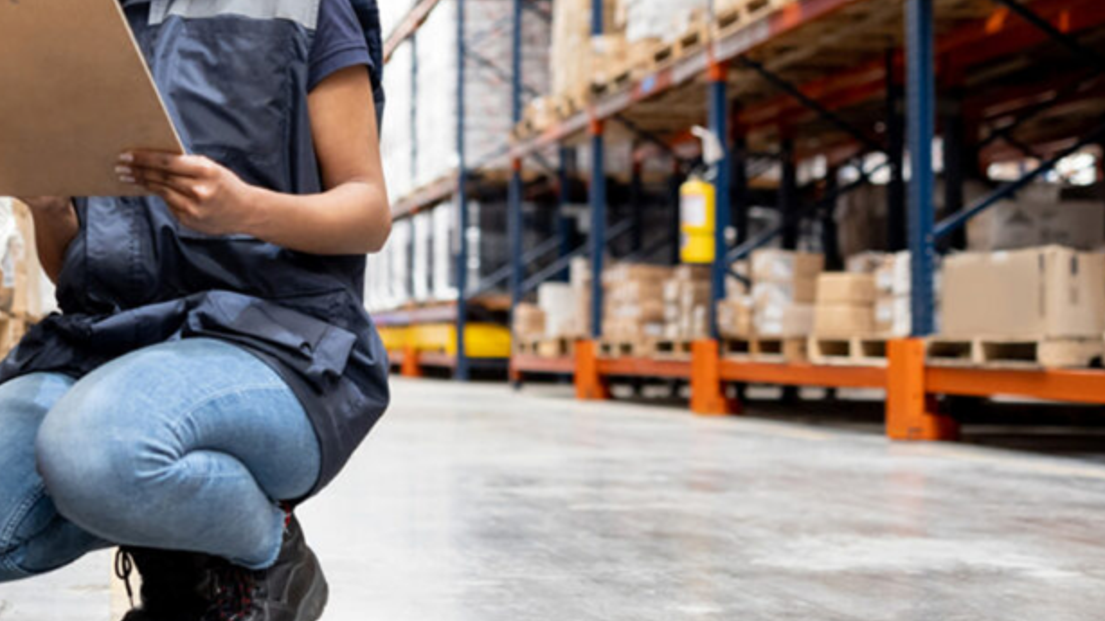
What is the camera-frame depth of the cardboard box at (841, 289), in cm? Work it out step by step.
Edge pixels: (815, 287), (875, 288)
True size across the view ≈ 28.6 cm
Apparent size = √((875 − 815)² + (288 − 287)²) = 60 px
Focal length ≈ 1820 px
Distance = focal length × true size ÷ apparent size = 1820 × 28.6 ÷ 60 = 867.5 cm
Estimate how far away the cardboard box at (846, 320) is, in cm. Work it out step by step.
Edge pixels: (813, 320), (874, 322)
True size across the view ≈ 29.4 cm
Apparent size = √((874 − 813)² + (322 − 320)²) = 61 px
Distance = focal length × true size ÷ apparent size = 1820 × 29.4 ÷ 61 = 877.2 cm
